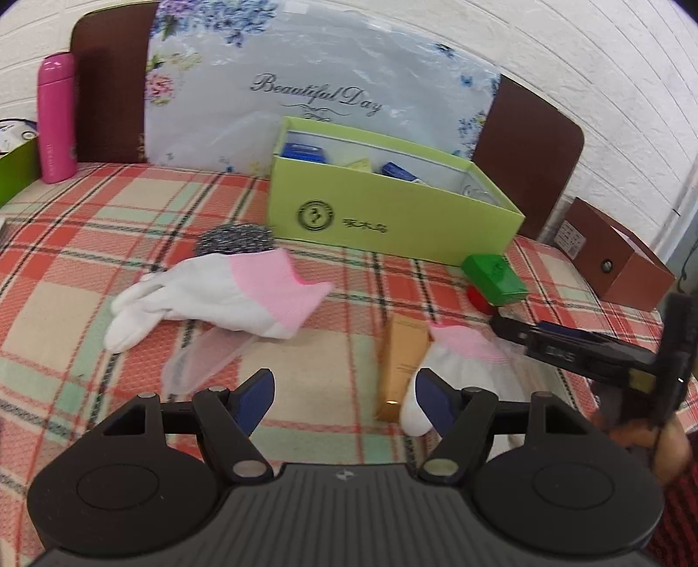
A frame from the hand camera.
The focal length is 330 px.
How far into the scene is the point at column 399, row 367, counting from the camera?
0.212 m.
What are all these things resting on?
They are on a table covered with a checked cloth.
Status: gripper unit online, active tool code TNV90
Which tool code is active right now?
The active tool code is TNV90.
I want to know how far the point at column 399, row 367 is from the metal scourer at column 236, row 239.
0.159 m.
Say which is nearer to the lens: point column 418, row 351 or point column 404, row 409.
Point column 404, row 409.
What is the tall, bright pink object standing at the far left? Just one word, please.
Bottle
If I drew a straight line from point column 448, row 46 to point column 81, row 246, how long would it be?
0.511 m.
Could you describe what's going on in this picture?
A table with a checked cloth holds an open green box, pink and white gloves, a dark mesh scourer and a few other small items. Black gripper fingers reach in from the bottom, and a hand holding a dark device is at the right. Behind the table are dark chair backs, a floral cover with writing on it and a white brick wall.
